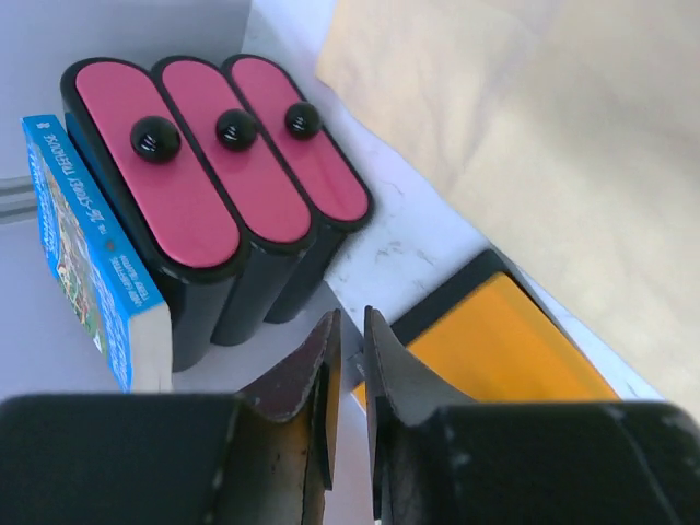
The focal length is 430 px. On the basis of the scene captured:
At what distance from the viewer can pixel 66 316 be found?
390 mm

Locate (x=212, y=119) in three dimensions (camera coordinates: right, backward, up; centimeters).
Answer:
(-10.8, -32.0, 10.8)

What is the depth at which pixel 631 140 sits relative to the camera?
20.8 centimetres

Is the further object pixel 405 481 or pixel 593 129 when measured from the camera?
pixel 593 129

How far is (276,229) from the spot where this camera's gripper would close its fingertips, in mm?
164

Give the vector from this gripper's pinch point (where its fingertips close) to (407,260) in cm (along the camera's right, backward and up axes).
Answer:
(4.4, -20.6, 2.1)

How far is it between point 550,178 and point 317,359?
0.667 feet

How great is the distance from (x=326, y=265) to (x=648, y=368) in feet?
0.797

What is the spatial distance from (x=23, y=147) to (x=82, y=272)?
0.575 ft

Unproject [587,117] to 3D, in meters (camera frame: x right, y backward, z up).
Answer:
(0.120, -0.220, 0.076)

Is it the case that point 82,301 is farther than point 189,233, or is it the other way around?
point 82,301

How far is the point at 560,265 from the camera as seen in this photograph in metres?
0.256

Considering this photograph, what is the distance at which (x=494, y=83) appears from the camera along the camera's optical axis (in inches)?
9.88

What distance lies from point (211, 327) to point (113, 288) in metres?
0.114

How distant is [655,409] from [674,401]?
0.257 metres

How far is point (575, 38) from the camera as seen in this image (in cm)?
21.2

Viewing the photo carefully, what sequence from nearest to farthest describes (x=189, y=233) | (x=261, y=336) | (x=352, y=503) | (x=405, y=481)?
1. (x=405, y=481)
2. (x=189, y=233)
3. (x=352, y=503)
4. (x=261, y=336)

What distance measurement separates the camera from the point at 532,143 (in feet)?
0.805

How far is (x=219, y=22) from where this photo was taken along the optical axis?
0.403 meters

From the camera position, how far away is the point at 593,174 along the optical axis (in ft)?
0.743

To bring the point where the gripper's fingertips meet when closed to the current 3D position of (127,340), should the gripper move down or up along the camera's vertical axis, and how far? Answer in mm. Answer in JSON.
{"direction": "down", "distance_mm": 27}

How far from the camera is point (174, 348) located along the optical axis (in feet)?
1.112

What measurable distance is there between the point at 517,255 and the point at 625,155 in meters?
0.085

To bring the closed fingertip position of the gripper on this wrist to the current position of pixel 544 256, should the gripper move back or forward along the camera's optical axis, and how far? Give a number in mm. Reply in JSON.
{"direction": "forward", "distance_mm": 113}

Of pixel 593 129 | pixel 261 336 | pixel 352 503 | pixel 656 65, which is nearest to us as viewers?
pixel 656 65

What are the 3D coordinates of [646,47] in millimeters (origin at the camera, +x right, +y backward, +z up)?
(132, -193, 99)

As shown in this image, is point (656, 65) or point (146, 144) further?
point (146, 144)
